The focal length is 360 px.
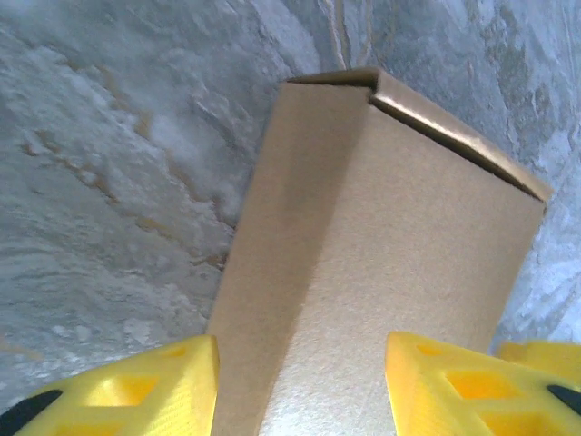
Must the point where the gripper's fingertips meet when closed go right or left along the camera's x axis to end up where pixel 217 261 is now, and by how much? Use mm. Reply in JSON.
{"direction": "left", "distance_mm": 28}

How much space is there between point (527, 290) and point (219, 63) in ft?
1.09

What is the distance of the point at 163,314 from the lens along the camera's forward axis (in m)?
0.12

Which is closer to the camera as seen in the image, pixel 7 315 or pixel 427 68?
pixel 7 315

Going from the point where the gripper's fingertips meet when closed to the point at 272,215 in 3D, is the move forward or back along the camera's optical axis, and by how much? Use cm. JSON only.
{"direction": "forward", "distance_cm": 2.0}

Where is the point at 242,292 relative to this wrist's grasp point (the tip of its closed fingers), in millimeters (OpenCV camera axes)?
(-19, -10, 25)

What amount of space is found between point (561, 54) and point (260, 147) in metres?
0.22

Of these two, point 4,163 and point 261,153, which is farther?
point 261,153

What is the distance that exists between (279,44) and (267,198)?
0.05 meters

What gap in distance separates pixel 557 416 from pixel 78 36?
0.12m

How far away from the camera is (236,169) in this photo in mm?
117

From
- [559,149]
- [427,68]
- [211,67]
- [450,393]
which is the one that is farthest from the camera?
[559,149]

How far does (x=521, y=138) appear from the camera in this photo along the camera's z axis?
22.3 centimetres

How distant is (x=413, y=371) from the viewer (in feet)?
0.23

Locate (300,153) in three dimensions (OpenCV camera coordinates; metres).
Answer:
(0.002, -0.020, 0.108)

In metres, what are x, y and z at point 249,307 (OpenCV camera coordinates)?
(-0.015, 0.029, 0.115)

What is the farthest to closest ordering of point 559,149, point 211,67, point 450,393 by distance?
1. point 559,149
2. point 211,67
3. point 450,393

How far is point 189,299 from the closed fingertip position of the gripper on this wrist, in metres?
0.05

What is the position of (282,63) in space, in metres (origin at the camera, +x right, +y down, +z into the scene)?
(-0.004, -0.050, 0.114)

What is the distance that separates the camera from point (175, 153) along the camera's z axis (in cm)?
10.4

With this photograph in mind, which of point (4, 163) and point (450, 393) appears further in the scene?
point (4, 163)

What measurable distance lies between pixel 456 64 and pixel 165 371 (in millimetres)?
171

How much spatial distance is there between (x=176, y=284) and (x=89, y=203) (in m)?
0.04

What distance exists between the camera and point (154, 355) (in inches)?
3.04

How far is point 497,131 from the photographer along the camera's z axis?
203mm

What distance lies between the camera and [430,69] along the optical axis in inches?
6.11

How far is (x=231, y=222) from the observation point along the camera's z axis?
0.12 meters
